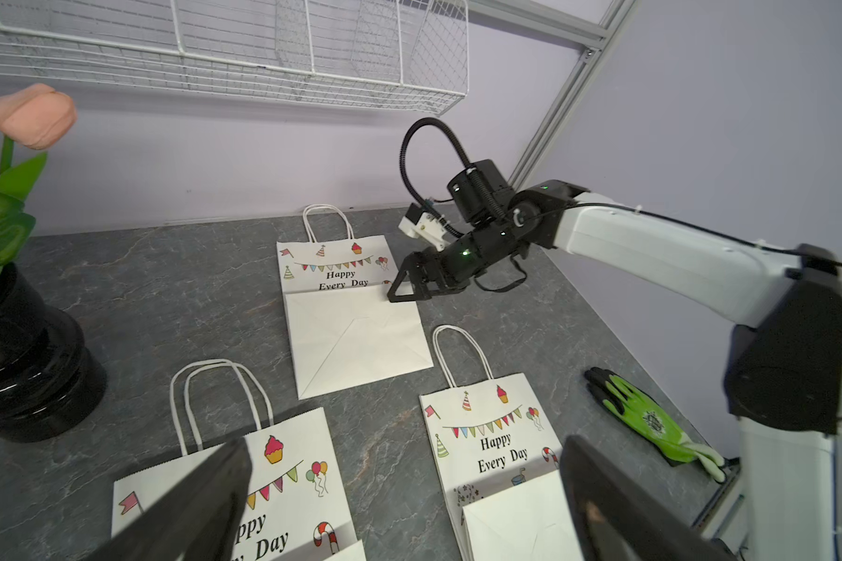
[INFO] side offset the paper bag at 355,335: left: 7 cm
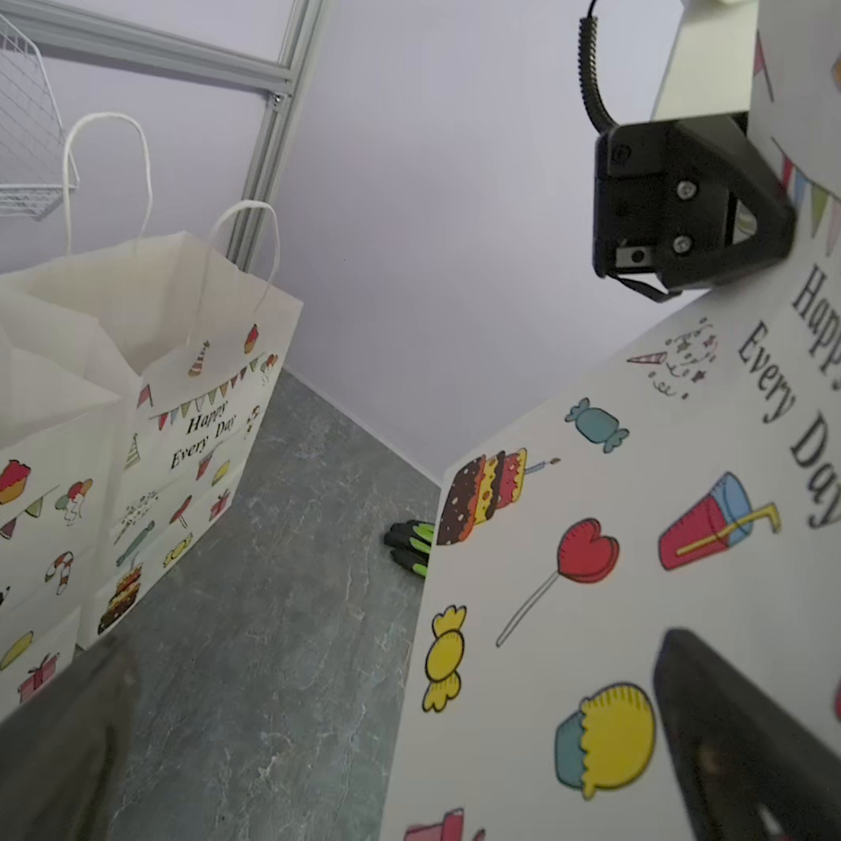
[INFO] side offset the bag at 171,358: left: 15 cm
